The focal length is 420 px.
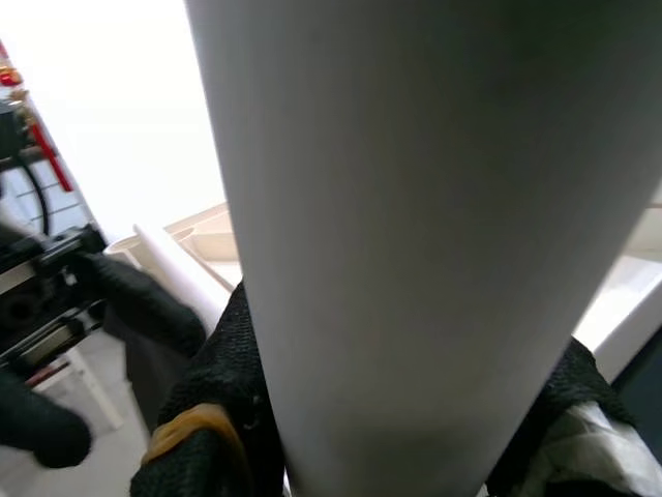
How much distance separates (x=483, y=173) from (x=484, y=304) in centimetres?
1.7

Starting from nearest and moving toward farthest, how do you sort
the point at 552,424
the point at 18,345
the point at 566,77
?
1. the point at 566,77
2. the point at 552,424
3. the point at 18,345

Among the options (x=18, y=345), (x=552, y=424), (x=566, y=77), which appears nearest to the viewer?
(x=566, y=77)

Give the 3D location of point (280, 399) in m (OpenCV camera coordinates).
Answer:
(-0.007, 0.021, 0.057)

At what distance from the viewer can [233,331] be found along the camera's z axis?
2.62 inches

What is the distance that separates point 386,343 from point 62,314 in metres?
0.18

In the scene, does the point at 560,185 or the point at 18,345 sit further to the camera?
the point at 18,345

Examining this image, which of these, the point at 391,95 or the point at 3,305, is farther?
the point at 3,305

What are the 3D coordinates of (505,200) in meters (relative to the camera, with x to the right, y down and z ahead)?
(0.018, -0.004, 0.042)

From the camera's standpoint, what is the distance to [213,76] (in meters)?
0.05

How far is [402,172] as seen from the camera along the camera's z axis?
0.136 feet

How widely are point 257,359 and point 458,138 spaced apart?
4.2 centimetres

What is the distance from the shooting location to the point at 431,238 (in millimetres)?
45

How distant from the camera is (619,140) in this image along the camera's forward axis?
40 mm

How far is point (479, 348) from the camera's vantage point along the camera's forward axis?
54 mm

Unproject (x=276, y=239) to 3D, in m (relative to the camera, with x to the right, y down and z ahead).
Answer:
(-0.007, 0.000, 0.051)

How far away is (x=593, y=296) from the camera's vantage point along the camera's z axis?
0.06 meters

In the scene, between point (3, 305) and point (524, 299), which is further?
point (3, 305)

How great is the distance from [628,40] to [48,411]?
0.556 ft

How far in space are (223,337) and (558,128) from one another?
0.174ft

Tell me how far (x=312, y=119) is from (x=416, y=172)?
0.01m

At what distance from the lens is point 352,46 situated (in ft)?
0.12

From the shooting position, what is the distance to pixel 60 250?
0.552 feet
